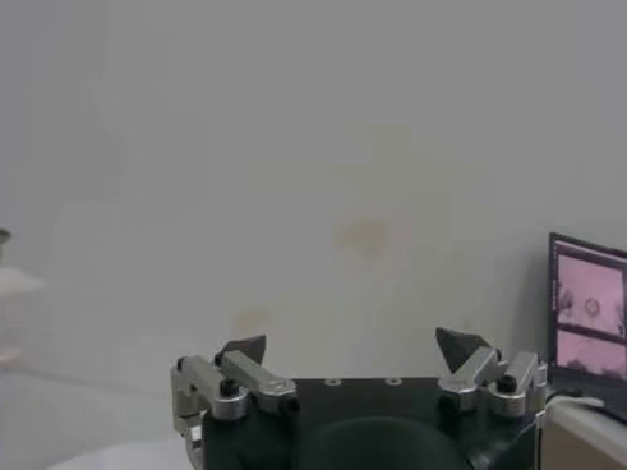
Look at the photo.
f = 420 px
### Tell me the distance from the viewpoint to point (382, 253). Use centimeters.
Roughly 70.5 centimeters from the viewpoint.

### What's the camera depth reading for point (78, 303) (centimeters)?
It's 64.9 centimeters away.

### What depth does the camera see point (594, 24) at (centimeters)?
I'd say 74.9 centimeters.

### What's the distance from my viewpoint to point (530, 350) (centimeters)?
About 73.6 centimeters from the camera.

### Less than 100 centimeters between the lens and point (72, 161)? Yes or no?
yes

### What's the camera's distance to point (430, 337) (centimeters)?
Somewhere near 71.3 centimeters.

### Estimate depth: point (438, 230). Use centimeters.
It's 71.7 centimeters away.

